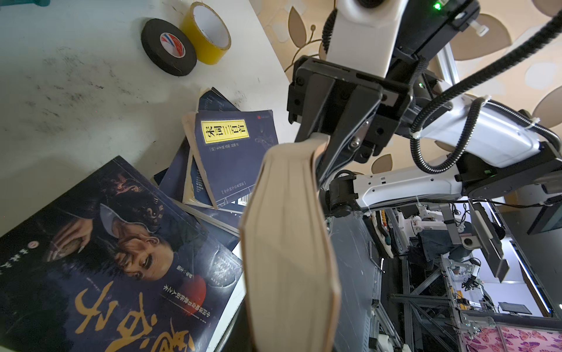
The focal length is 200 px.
1. Reading the photo as a north-up map, which of the yellow tape roll located at (x=203, y=27) or the book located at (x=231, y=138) would you reach first when walking in from its northern edge?
(1) the book
(2) the yellow tape roll
(2)
2. If the photo is rotated 90 degrees clockwise, which ends up farther right: the black tape roll located at (x=168, y=48) or the book?
(1) the black tape roll
(2) the book
(1)
